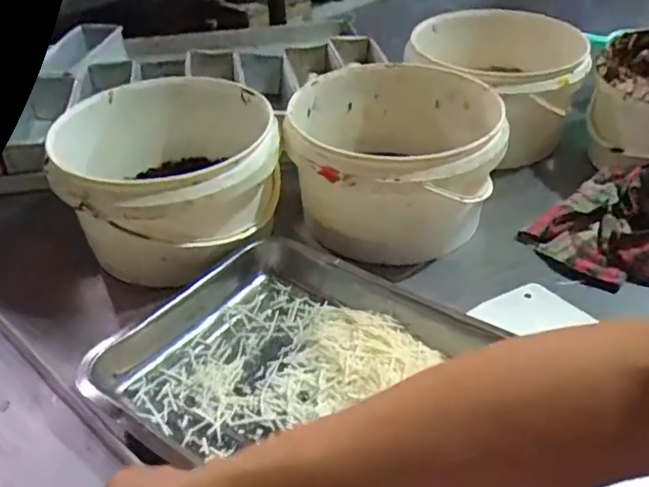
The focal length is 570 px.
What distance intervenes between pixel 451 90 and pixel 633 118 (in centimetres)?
21.2

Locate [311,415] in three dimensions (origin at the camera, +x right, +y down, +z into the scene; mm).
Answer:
(-11, 143, 479)

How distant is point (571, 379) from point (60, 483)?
0.376m

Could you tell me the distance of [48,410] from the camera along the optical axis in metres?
0.489

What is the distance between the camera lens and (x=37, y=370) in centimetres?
53.0

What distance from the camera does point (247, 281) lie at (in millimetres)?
614

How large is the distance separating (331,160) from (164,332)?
9.03 inches

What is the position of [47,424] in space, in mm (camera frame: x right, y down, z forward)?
(-231, 150, 477)

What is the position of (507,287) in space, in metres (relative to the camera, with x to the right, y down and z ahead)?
(0.187, 0.045, 0.588)

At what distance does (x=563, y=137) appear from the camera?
78.3 centimetres

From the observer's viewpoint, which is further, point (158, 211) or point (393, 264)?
point (393, 264)

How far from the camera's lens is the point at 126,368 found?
1.642 ft

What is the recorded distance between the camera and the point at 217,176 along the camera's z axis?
0.544 meters

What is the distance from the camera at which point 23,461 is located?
1.473ft

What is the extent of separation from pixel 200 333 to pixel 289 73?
0.490m

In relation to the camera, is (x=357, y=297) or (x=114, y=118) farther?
(x=114, y=118)

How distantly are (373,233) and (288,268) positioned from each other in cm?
10.1

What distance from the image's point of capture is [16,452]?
456mm

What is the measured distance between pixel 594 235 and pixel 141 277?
50.3cm

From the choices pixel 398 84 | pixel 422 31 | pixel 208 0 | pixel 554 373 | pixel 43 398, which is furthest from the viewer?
pixel 208 0

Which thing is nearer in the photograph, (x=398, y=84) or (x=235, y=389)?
(x=235, y=389)

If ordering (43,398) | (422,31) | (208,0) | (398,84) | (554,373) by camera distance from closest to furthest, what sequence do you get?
(554,373), (43,398), (398,84), (422,31), (208,0)

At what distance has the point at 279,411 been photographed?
1.579ft
